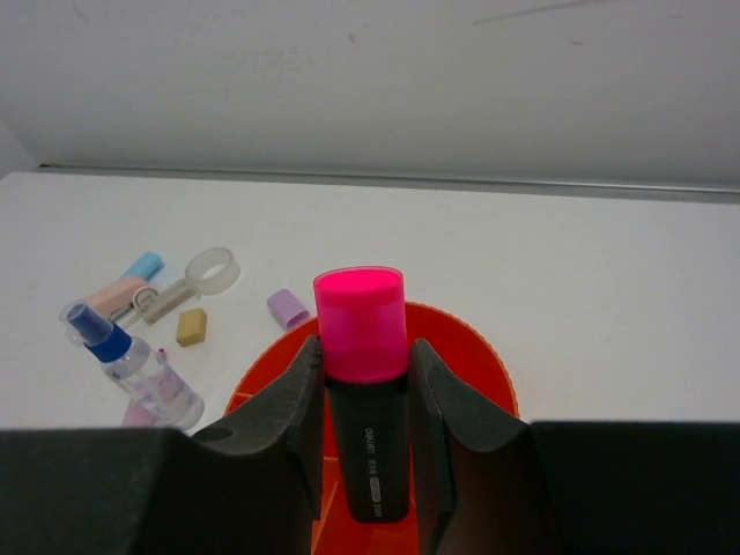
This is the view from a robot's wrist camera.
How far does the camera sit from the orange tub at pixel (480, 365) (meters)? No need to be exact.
Close to 0.23 meters.
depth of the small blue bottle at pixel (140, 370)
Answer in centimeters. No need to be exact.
I'd estimate 30 centimeters.
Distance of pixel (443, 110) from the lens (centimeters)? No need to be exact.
I'd estimate 49 centimeters.
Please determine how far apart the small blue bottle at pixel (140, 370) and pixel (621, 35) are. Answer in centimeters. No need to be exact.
They're about 46 centimeters apart.
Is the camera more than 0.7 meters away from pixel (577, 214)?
No.
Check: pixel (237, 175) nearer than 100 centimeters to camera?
Yes.
